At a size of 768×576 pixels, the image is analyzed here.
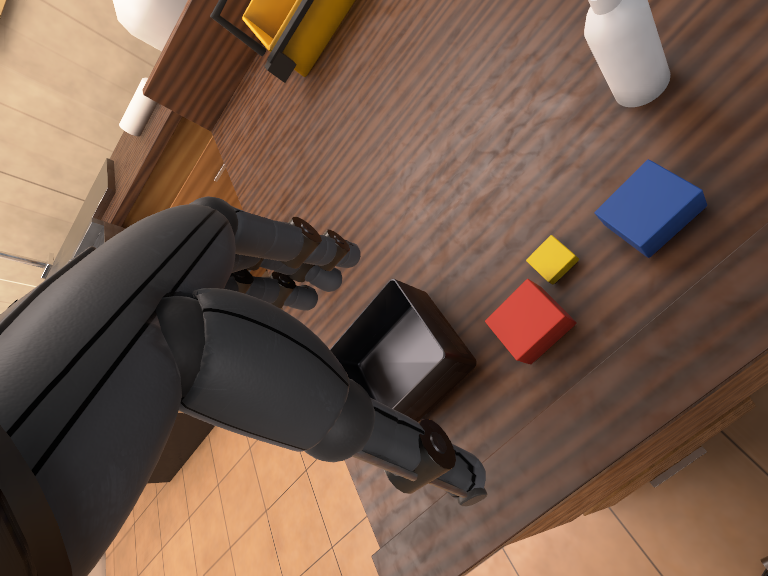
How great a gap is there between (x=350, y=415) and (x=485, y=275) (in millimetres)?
614

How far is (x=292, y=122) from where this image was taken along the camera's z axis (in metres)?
1.243

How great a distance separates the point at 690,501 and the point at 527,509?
87.8cm

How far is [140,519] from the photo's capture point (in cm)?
304.7

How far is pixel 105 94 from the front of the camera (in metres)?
2.495

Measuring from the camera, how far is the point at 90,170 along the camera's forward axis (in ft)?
8.933

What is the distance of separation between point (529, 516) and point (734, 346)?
11.63 inches

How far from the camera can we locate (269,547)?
2.092m

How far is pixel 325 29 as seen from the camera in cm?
119.3

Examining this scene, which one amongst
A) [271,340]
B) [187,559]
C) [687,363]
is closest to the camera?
[271,340]

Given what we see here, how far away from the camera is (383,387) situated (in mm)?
758

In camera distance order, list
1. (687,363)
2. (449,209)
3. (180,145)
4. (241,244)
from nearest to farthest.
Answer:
(241,244)
(687,363)
(449,209)
(180,145)

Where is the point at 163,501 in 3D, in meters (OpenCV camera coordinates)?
(-1.485, 1.437, 2.895)

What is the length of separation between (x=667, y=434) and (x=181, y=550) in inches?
114.14

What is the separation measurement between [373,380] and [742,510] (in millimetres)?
986

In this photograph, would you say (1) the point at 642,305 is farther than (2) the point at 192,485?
No

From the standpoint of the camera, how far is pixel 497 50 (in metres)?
0.786

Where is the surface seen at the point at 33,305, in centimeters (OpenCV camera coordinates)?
(-5.4, 0.3, 6.7)

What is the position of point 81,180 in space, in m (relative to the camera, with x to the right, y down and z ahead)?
(-1.927, -0.685, 2.738)

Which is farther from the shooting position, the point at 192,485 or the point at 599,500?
the point at 192,485

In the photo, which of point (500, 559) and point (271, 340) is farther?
point (500, 559)

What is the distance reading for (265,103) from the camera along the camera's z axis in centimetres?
140.0

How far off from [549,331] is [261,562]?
217.5cm
